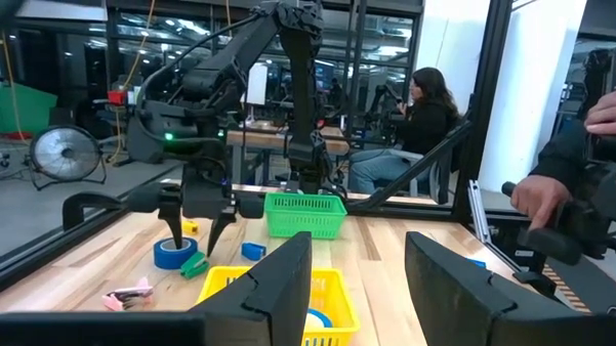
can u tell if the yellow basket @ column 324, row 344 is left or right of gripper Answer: left
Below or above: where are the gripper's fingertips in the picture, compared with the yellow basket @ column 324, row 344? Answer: above
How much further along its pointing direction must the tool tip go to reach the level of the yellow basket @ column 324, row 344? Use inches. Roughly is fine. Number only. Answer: 6
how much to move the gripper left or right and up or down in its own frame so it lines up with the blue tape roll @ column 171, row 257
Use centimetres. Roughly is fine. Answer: 24 left / 20 down
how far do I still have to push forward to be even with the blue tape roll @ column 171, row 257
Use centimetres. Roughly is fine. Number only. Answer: 31
